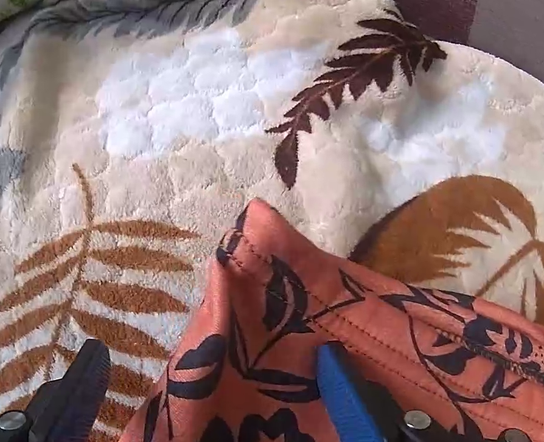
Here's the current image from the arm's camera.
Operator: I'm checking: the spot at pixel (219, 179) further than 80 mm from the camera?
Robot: yes
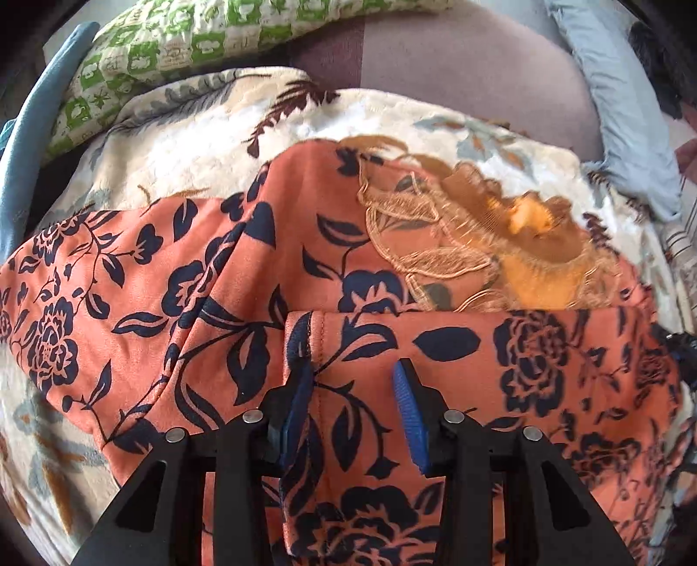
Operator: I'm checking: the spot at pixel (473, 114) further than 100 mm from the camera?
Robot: yes
